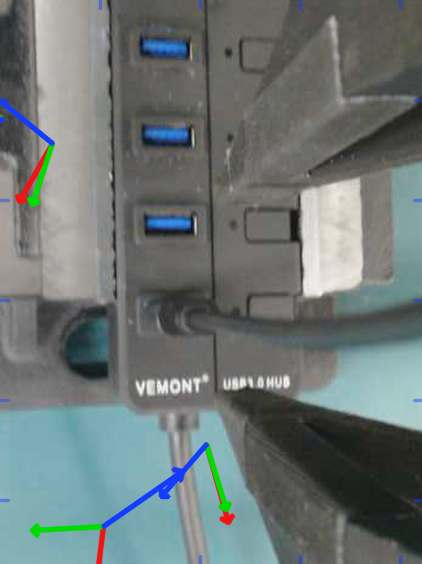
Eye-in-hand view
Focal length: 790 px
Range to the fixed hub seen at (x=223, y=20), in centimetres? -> 18.9
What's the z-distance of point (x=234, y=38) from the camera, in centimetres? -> 19.0
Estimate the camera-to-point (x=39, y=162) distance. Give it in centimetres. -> 17.9
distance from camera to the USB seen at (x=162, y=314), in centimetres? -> 18.1
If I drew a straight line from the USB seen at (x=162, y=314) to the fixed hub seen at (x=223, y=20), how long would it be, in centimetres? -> 7.2
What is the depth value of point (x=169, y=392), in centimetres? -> 18.4
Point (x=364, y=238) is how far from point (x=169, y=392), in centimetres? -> 6.4
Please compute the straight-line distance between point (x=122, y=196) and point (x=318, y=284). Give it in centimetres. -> 5.2
